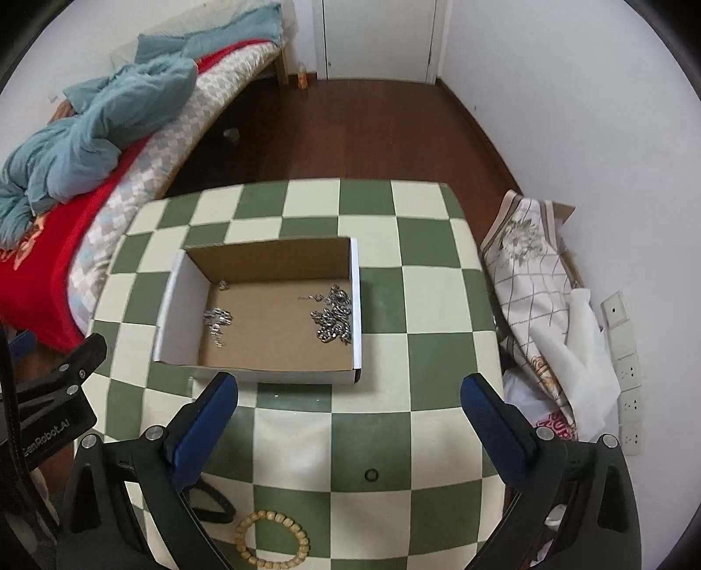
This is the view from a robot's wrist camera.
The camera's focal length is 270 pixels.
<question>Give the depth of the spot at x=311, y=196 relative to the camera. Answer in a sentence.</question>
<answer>It's about 365 millimetres away.</answer>
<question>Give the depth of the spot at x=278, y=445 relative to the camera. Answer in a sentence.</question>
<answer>It's about 227 millimetres away.</answer>
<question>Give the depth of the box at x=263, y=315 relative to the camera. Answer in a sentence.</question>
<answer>It's about 285 millimetres away.</answer>
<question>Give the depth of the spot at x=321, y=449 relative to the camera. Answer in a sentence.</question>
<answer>It's about 226 millimetres away.</answer>
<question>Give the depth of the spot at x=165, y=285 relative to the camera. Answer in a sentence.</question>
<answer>It's about 305 millimetres away.</answer>
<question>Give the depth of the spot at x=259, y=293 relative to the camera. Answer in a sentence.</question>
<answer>It's about 296 millimetres away.</answer>
